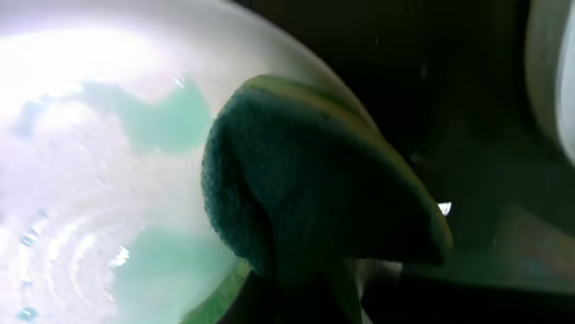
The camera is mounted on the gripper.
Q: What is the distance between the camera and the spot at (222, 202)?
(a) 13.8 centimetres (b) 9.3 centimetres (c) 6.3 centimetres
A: b
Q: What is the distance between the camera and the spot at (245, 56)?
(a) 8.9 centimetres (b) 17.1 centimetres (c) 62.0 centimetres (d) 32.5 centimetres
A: a
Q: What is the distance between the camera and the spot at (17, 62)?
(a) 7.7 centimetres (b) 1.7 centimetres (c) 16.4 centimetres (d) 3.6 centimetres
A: a
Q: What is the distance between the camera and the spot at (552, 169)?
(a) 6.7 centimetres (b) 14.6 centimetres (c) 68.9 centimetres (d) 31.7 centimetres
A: b
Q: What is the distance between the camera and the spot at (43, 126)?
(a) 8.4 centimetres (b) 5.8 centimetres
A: a
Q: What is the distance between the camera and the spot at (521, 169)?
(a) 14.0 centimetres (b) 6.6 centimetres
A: a
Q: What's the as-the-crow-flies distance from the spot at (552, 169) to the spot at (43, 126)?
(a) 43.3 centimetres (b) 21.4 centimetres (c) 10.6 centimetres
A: b
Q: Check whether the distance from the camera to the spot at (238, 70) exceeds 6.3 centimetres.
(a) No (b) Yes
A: b
